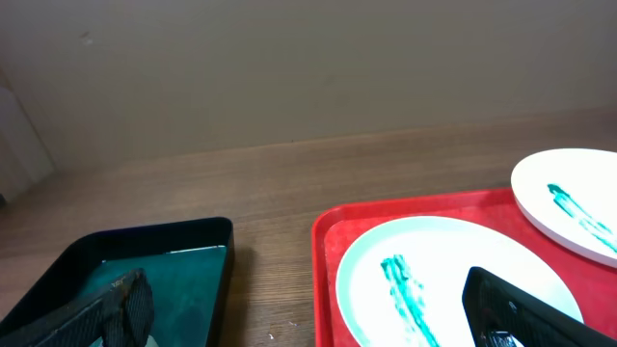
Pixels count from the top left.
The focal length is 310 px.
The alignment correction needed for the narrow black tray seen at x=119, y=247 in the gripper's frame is 0.22m to the left and 0.16m down.
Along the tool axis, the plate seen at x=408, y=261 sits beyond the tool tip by 0.17m.
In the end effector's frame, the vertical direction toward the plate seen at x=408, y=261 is down.
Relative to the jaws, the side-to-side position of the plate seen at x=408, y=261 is 0.10m to the right.
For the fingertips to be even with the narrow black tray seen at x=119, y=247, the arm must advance 0.21m.
